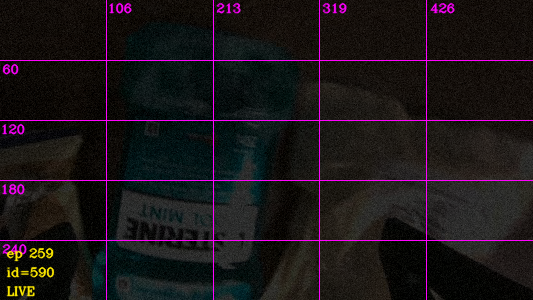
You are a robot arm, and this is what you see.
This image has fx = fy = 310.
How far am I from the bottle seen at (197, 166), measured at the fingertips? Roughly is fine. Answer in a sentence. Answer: The gap is 3 centimeters.
